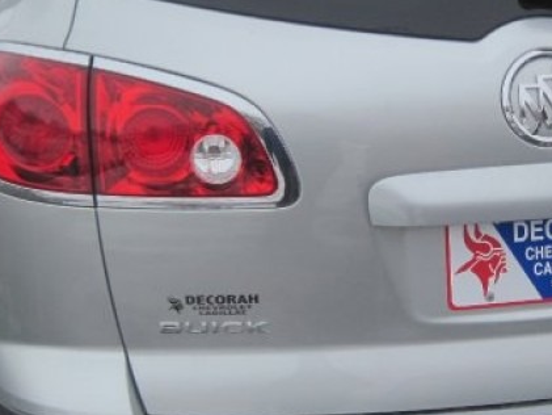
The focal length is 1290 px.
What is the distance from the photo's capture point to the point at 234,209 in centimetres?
209

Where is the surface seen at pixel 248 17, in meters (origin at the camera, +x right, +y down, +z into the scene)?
(-0.05, -0.31, 2.11)

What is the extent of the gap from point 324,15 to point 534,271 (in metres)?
0.55

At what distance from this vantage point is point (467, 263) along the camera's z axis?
2.13 metres

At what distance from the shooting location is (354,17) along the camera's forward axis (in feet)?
6.92

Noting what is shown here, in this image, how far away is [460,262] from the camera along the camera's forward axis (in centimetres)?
213

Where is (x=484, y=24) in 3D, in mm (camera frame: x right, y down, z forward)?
(345, -303, 2108)

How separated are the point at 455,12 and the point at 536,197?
13.2 inches

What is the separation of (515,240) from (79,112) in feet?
2.46

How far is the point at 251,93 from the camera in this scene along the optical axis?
2.07 meters

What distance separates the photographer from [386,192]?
2.09 meters

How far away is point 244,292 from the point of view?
2.12 metres

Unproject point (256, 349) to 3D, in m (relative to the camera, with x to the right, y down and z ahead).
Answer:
(-0.03, 0.23, 2.14)

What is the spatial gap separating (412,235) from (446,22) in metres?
0.36

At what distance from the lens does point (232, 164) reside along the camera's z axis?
2.08 m

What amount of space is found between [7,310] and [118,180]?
1.07ft

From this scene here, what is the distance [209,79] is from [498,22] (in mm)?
488

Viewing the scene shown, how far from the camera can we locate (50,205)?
215 cm
